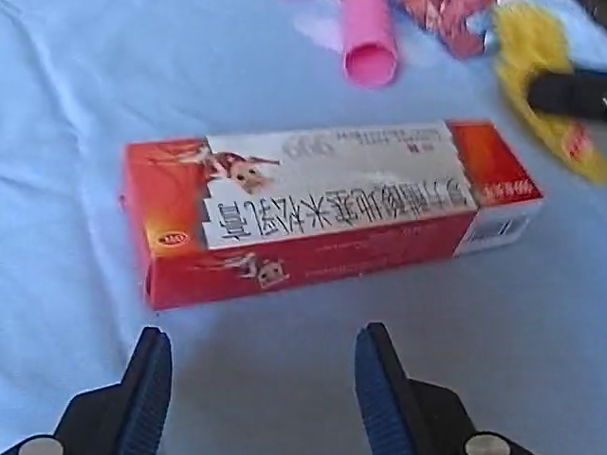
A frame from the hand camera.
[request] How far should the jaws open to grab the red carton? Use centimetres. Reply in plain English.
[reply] Around 4.7 centimeters, I'd say.
